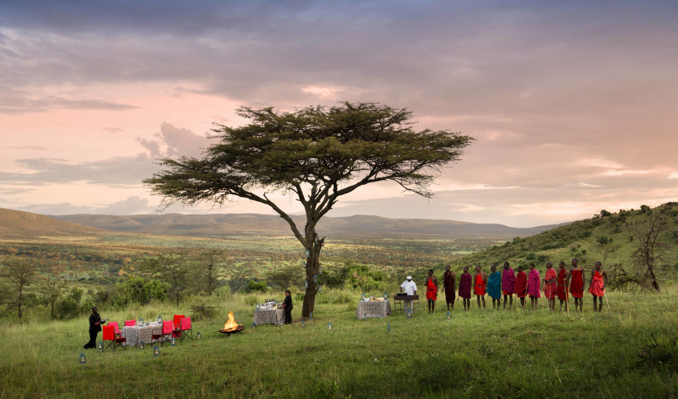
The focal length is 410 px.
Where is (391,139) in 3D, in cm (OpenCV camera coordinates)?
(266, -304, 2092)

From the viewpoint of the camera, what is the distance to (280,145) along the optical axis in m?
18.7

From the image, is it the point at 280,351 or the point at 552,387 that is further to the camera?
the point at 280,351

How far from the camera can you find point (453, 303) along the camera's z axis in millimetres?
18250

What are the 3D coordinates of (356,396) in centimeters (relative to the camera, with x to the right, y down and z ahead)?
(31, 353, 745)

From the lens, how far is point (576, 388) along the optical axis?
6.91m

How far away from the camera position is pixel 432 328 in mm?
13086

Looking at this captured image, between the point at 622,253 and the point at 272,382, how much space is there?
37627mm

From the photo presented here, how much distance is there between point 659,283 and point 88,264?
274 feet

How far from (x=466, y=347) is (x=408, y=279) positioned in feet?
24.4

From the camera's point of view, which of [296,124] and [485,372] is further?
[296,124]

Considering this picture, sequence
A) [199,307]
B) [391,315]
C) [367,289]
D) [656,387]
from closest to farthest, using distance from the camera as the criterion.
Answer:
[656,387], [391,315], [199,307], [367,289]

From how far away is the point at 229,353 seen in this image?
1181cm

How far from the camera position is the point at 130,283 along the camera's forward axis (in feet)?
95.6

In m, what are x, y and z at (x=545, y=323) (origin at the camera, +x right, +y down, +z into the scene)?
(5.84, 3.52, 11.74)

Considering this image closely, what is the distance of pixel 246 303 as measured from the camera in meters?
24.3

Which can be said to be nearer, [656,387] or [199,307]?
[656,387]

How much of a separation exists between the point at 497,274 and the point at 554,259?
1060 inches

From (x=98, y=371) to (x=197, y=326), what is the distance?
24.6 ft

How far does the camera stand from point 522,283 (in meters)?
16.0

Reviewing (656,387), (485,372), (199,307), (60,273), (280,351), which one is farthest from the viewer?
(60,273)

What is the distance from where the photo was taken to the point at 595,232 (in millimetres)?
44469

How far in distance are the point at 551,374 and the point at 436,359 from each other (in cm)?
219
